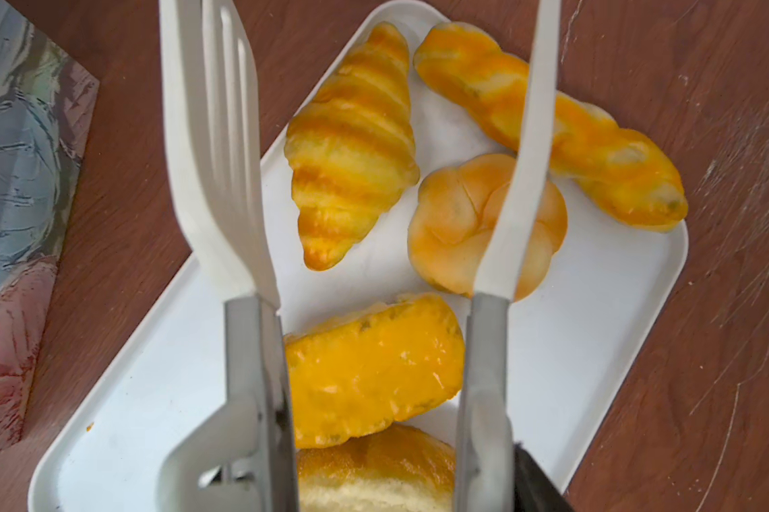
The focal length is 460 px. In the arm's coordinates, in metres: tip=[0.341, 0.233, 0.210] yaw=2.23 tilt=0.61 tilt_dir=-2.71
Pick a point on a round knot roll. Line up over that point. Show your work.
Round knot roll: at (449, 223)
Going straight down, the gripper lands at: (339, 360)
Offset right in the picture ≈ 0.065 m
Offset up in the picture ≈ 0.071 m
Picture right, in the arm's axes = (cos(yaw), sin(yaw)) = (cos(2.23), sin(2.23)) = (-0.612, 0.790)
Picture up, in the arm's axes = (-sin(yaw), cos(yaw)) = (-0.790, -0.612)
Move = offset right × picture right + offset up × picture up = 0.065 × (-0.612, 0.790) + 0.071 × (-0.790, -0.612) = (-0.096, 0.008) m
Target = tip + move = (0.341, 0.233) + (-0.096, 0.008) = (0.245, 0.241) m
Length of the move = √((-0.096)² + 0.008²) = 0.096 m
Lined up to begin with (within 0.02 m)? 0.096 ≥ 0.02, so no
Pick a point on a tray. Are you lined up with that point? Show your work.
Tray: at (596, 314)
Going straight down, the gripper lands at: (339, 360)
Offset right in the picture ≈ 0.179 m
Offset up in the picture ≈ 0.018 m
Picture right, in the arm's axes = (cos(yaw), sin(yaw)) = (cos(2.23), sin(2.23)) = (-0.612, 0.790)
Picture up, in the arm's axes = (-sin(yaw), cos(yaw)) = (-0.790, -0.612)
Move = offset right × picture right + offset up × picture up = 0.179 × (-0.612, 0.790) + 0.018 × (-0.790, -0.612) = (-0.124, 0.130) m
Target = tip + move = (0.341, 0.233) + (-0.124, 0.130) = (0.217, 0.363) m
Length of the move = √((-0.124)² + 0.130²) = 0.180 m
Lined up (within 0.02 m)? 0.180 ≥ 0.02, so no
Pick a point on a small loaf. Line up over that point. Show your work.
Small loaf: at (372, 370)
Going straight down, the gripper lands at: (339, 360)
Offset right in the picture ≈ 0.017 m
Offset up in the picture ≈ -0.006 m
Picture right, in the arm's axes = (cos(yaw), sin(yaw)) = (cos(2.23), sin(2.23)) = (-0.612, 0.790)
Picture up, in the arm's axes = (-sin(yaw), cos(yaw)) = (-0.790, -0.612)
Move = offset right × picture right + offset up × picture up = 0.017 × (-0.612, 0.790) + (-0.006) × (-0.790, -0.612) = (-0.006, 0.017) m
Target = tip + move = (0.341, 0.233) + (-0.006, 0.017) = (0.335, 0.250) m
Length of the move = √((-0.006)² + 0.017²) = 0.018 m
Lined up to begin with (within 0.02 m)? 0.018 < 0.02, so yes
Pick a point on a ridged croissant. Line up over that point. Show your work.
Ridged croissant: at (352, 152)
Going straight down, the gripper lands at: (339, 360)
Offset right in the picture ≈ 0.005 m
Offset up in the picture ≈ 0.105 m
Picture right, in the arm's axes = (cos(yaw), sin(yaw)) = (cos(2.23), sin(2.23)) = (-0.612, 0.790)
Picture up, in the arm's axes = (-sin(yaw), cos(yaw)) = (-0.790, -0.612)
Move = offset right × picture right + offset up × picture up = 0.005 × (-0.612, 0.790) + 0.105 × (-0.790, -0.612) = (-0.086, -0.060) m
Target = tip + move = (0.341, 0.233) + (-0.086, -0.060) = (0.255, 0.173) m
Length of the move = √((-0.086)² + (-0.060)²) = 0.105 m
Lined up to begin with (within 0.02 m)? 0.105 ≥ 0.02, so no
